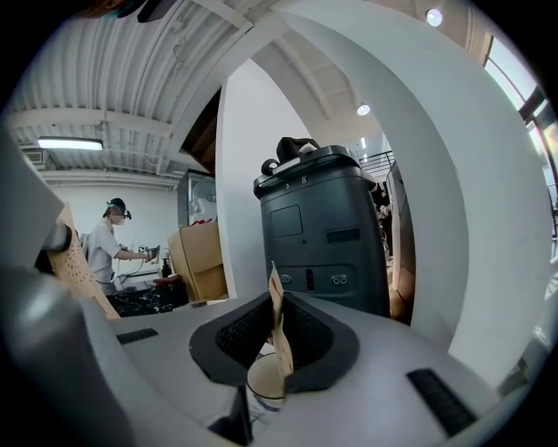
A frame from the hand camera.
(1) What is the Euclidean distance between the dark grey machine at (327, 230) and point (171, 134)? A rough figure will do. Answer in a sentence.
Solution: distance from the dark grey machine at (327, 230) to point (171, 134) is roughly 2.26 m
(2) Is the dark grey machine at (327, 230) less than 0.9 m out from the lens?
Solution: Yes
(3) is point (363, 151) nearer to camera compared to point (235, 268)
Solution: No
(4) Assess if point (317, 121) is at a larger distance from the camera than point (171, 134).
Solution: Yes
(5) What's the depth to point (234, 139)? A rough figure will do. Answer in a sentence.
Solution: The range from the camera to point (234, 139) is 0.82 m.
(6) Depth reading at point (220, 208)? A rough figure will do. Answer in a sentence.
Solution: Point (220, 208) has a depth from the camera of 0.73 m.
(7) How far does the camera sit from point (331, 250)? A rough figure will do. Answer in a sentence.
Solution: Looking through the camera, point (331, 250) is about 0.45 m away.
